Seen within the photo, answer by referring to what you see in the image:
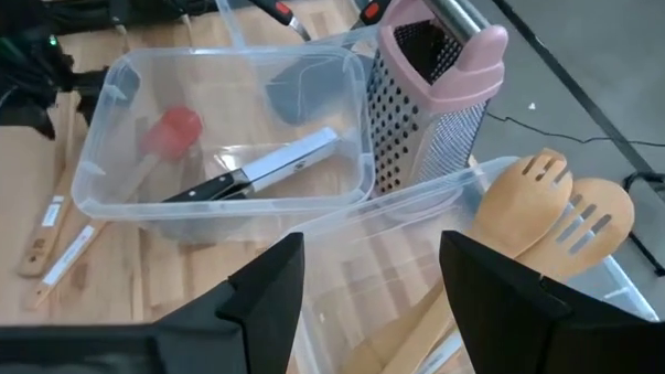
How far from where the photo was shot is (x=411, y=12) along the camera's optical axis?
12.74 inches

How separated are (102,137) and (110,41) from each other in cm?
38.3

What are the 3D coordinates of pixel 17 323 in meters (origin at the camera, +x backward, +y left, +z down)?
(-0.386, 0.335, 0.145)

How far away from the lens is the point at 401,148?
35.6cm

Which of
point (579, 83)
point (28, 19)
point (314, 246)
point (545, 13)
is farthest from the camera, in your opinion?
point (545, 13)

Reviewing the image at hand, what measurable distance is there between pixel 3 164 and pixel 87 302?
24.6 centimetres

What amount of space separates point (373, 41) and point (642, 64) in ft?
7.698

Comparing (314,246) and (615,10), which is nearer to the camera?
(314,246)

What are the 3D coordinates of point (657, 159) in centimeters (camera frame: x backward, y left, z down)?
(-158.9, -151.4, -12.8)

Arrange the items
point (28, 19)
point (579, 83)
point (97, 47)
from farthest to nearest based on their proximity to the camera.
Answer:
point (579, 83) → point (97, 47) → point (28, 19)

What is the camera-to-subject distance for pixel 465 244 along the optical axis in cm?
9.3

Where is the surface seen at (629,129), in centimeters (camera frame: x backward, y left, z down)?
(-167.9, -145.6, -28.2)

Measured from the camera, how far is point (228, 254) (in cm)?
43.1

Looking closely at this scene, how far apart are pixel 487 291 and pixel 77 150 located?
57.8 cm

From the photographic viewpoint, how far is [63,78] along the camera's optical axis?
15.52 inches

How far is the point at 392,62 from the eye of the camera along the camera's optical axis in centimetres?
31.6

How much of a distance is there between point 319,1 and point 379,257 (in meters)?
0.521

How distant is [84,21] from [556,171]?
0.741 meters

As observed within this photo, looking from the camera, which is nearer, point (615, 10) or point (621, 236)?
point (621, 236)

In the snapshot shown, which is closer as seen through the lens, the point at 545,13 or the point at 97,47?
the point at 97,47

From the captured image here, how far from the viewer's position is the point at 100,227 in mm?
440

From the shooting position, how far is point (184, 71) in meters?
0.401

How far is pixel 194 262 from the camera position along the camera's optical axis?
42.6cm
